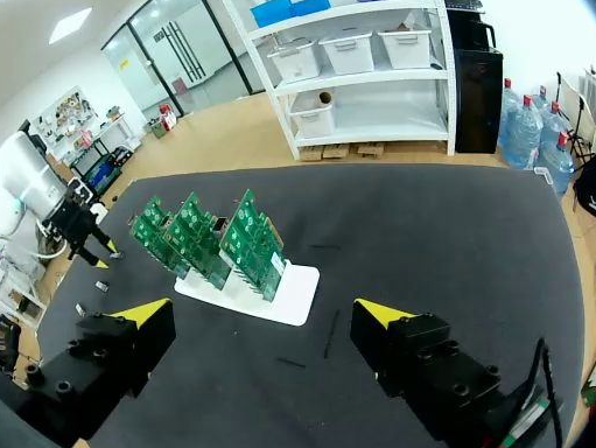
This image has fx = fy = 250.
<question>Which of the spot at pixel [279, 55] and the spot at pixel [153, 169] is at the greater distance from the camera?</question>
<answer>the spot at pixel [153, 169]</answer>
<question>what depth is the spot at pixel [359, 240] at
Answer in centimeters. A rough figure will do. Don't use digits.</question>
<answer>thirty-three centimetres</answer>
<question>How far away from the viewer does the spot at pixel [406, 32] sit? Answer in centimeters. A rough figure will do. Don't use digits.</question>
<answer>eighty-nine centimetres</answer>
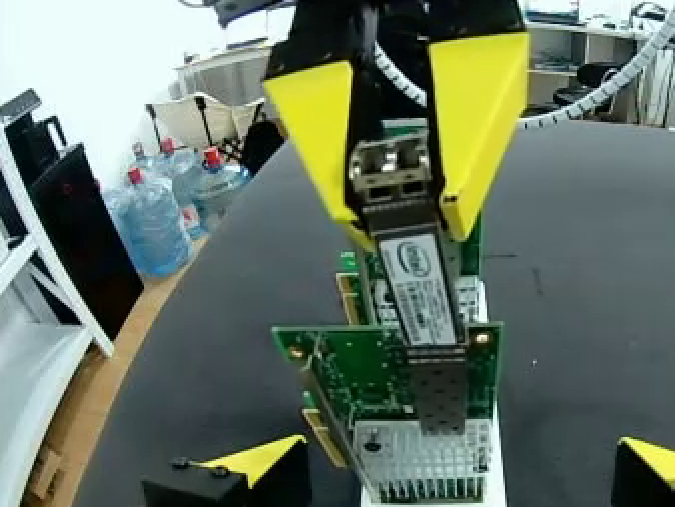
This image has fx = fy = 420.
<question>Which of the network card near [337, 371] and the optical module near [411, 251] is at the greater distance from the camera?</question>
<answer>the network card</answer>
<question>what depth is the port near [437, 403] at
Answer in centimeters. A rough figure will do. Don't use digits.</question>
<answer>eleven centimetres</answer>
<question>How far away from the viewer does the spot at pixel [227, 89] sit? Answer in centimeters. A rough figure will do. Don't use digits.</question>
<answer>three hundred four centimetres</answer>
